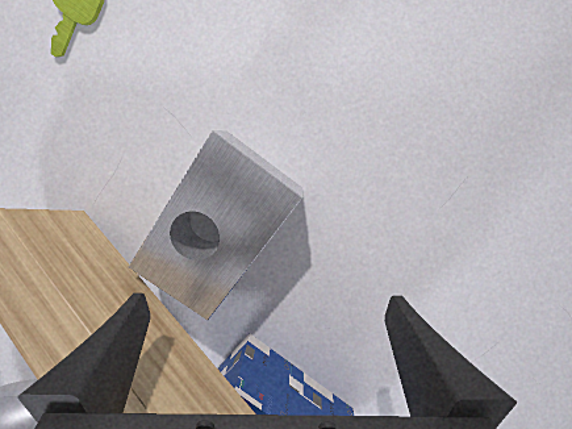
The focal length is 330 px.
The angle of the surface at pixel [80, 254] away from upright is 0 deg.
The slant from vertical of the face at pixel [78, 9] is 90 deg.
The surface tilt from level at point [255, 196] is 0 deg.
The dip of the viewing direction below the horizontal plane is 76 deg.
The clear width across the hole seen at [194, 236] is 3 cm.
